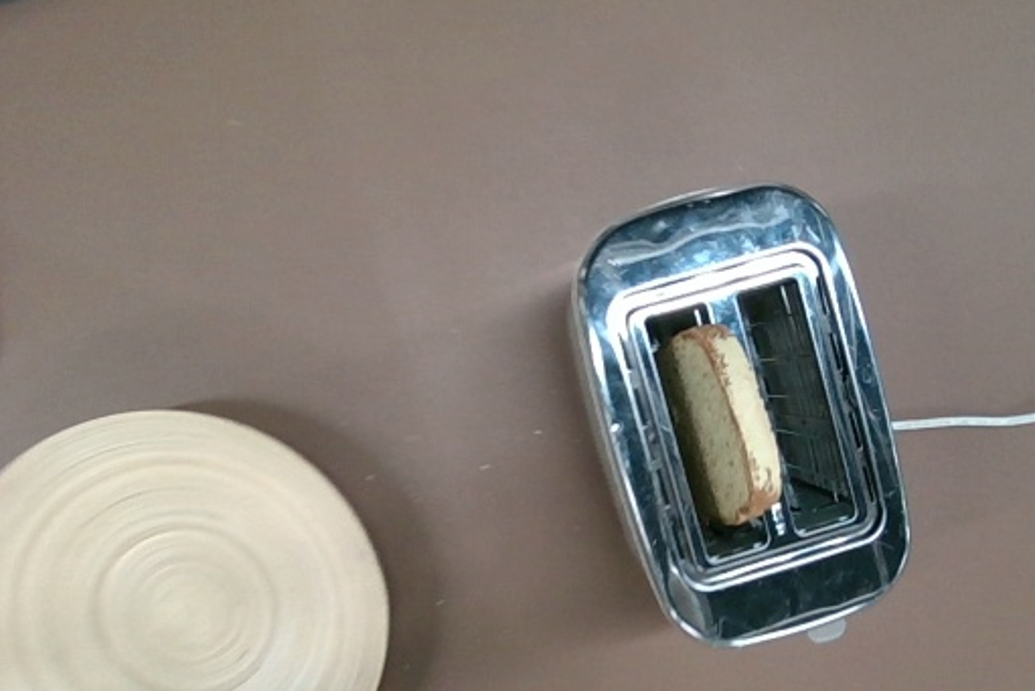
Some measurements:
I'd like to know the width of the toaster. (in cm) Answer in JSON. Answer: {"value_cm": 15.7}
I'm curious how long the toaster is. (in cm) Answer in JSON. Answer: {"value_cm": 24.4}
